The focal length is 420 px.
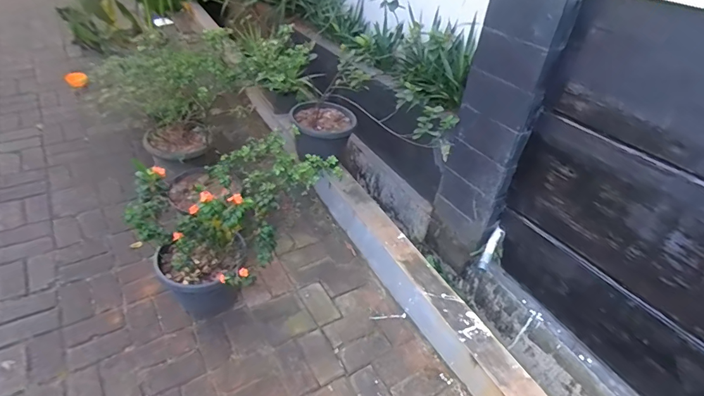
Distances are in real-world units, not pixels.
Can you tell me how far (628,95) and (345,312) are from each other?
1284 millimetres

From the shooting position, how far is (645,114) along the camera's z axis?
1247 mm

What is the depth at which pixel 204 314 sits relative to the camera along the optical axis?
172.0 centimetres

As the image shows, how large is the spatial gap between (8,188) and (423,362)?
2.13 m

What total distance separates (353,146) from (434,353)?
1.34 m

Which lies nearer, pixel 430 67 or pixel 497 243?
pixel 497 243

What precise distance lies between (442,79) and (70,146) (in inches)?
83.40

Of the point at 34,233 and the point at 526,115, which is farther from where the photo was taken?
the point at 34,233

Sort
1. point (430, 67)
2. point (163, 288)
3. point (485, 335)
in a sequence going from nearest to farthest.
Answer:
point (485, 335) < point (163, 288) < point (430, 67)

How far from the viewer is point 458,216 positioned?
194.8 centimetres

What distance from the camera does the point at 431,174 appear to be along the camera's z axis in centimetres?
214.4

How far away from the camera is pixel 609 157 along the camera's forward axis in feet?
4.46

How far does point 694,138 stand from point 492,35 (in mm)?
743

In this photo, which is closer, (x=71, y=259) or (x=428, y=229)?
(x=71, y=259)

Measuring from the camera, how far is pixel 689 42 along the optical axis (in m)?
1.12

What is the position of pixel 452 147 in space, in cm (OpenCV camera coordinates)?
(45.7, -23.2, 190.0)

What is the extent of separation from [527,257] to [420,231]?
62.8 cm

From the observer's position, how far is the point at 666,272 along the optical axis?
1.30m

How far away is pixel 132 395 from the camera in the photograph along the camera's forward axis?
1.40 meters

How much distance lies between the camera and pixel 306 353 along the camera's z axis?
1.59 meters

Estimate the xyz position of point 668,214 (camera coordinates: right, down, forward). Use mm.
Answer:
(949, 48, 1253)

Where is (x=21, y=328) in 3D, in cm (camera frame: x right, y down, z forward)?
(-120.5, 47.7, 152.4)

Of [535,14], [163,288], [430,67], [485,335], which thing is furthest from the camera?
[430,67]
